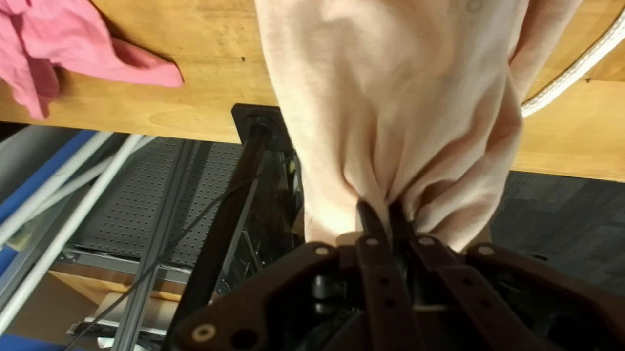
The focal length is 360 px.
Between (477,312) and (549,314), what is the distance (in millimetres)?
33

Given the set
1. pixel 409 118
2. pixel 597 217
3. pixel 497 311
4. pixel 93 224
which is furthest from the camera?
pixel 597 217

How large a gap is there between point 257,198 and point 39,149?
2.426ft

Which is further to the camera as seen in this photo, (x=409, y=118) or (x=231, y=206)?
(x=231, y=206)

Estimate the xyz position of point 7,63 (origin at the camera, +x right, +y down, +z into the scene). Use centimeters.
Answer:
(-35.5, -13.3, 41.5)

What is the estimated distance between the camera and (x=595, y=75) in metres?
0.356

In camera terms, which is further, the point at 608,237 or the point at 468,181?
the point at 608,237

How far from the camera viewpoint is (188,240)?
1.098 meters

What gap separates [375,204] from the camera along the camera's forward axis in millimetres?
152

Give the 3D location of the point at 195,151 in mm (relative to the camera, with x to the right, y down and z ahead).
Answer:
(-398, -89, 1199)

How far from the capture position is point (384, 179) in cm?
15.2

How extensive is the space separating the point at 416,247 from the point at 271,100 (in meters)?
0.372

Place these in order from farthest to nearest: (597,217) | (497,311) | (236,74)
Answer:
(597,217)
(236,74)
(497,311)

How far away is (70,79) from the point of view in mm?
507

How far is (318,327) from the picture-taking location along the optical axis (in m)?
0.118

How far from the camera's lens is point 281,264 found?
11.2 cm

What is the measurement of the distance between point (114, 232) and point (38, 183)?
0.990 ft

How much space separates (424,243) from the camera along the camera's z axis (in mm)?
126

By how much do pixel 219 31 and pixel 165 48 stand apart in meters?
0.081

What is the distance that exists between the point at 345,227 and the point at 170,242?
3.265ft

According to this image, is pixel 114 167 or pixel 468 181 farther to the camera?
pixel 114 167

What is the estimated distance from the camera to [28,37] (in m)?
0.406

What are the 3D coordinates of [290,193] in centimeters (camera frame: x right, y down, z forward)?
(-13.5, 9.3, 207.1)
